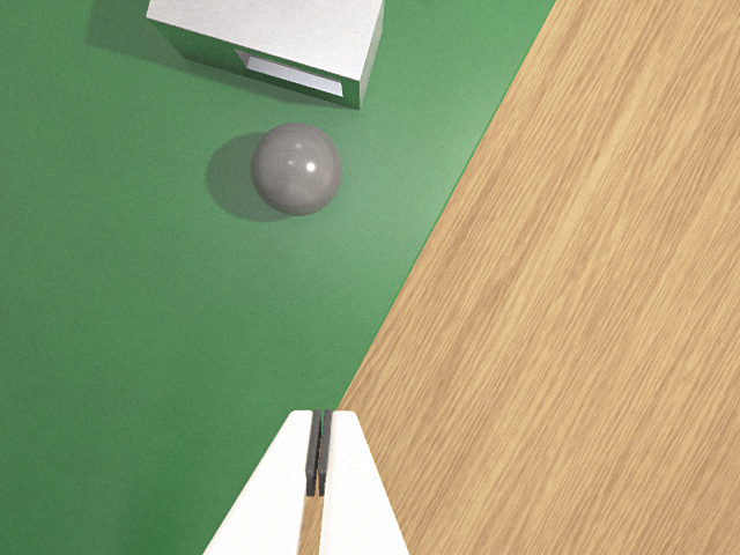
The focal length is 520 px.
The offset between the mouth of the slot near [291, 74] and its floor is 1 centimetre.
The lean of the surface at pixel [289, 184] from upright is 65°.
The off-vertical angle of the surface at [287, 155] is 81°.
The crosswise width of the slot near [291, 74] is 4 centimetres.
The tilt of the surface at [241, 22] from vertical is 90°.
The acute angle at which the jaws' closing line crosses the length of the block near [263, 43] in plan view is 16°.
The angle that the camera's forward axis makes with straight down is 3°.
